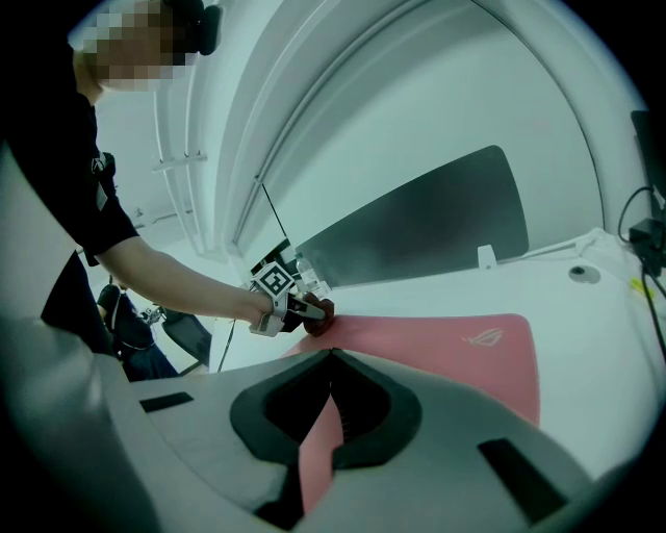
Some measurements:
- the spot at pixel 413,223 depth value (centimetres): 35.9
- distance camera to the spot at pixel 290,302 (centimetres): 35.3
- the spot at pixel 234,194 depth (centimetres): 129.9
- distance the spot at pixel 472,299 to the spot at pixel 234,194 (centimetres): 179.1
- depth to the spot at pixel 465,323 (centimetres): 19.6
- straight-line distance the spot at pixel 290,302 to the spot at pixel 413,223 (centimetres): 35.4
